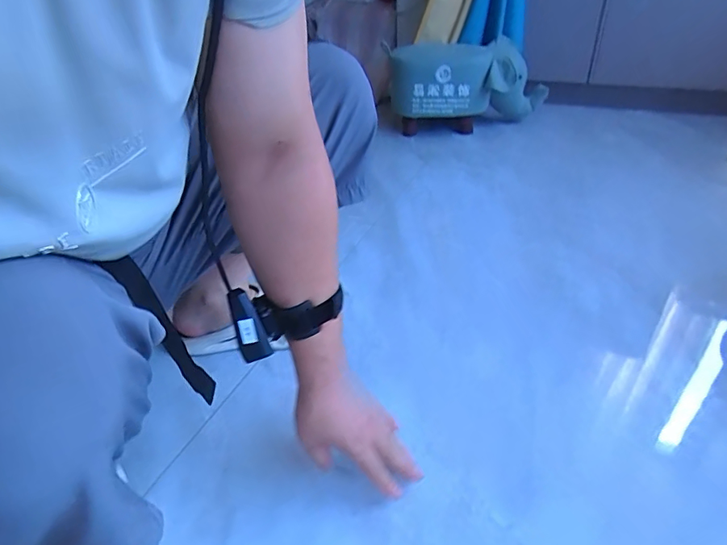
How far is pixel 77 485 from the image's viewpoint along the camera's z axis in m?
0.229

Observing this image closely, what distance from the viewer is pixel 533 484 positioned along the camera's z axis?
556mm

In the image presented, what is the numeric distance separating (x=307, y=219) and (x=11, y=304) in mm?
227

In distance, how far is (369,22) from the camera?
171.2cm

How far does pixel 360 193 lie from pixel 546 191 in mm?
746

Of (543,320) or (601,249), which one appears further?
(601,249)

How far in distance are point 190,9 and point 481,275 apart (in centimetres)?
72.9

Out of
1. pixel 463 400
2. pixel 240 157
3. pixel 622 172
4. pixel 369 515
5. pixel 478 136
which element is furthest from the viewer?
pixel 478 136

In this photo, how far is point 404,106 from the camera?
141.6cm

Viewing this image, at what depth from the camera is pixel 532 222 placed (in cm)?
107.9

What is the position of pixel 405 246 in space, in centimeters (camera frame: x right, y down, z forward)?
(8.9, -5.5, 100.1)

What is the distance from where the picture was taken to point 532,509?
0.531m

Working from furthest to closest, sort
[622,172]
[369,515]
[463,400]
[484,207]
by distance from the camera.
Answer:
[622,172], [484,207], [463,400], [369,515]

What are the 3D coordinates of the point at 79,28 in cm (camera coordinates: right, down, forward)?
(-12.1, -10.4, 20.1)

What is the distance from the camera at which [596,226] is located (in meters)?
1.072

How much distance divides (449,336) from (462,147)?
83.9 centimetres

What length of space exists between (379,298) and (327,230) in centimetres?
45.6

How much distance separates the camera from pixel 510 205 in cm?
114.1

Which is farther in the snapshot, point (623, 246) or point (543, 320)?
point (623, 246)

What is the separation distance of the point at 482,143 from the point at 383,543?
1.188 m

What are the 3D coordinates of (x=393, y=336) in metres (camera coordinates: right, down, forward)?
(0.048, 0.103, 0.757)

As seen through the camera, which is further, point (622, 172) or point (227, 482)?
point (622, 172)

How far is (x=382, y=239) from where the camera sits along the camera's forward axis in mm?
1019
